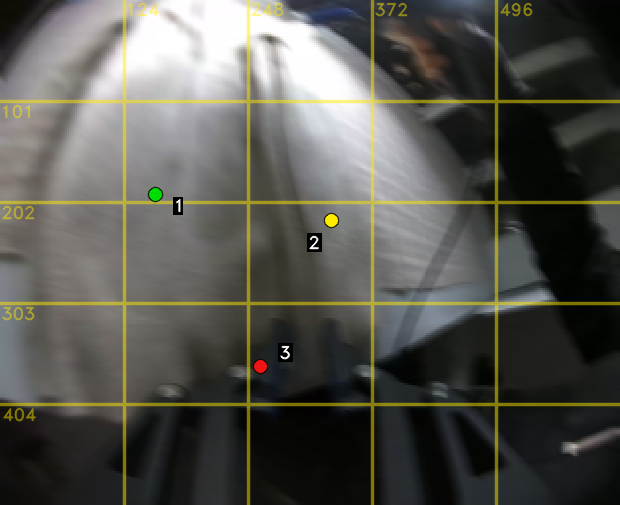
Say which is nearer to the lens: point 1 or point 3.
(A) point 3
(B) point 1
A
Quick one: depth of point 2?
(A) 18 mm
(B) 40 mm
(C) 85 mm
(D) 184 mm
D
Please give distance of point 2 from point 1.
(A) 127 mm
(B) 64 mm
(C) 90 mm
A
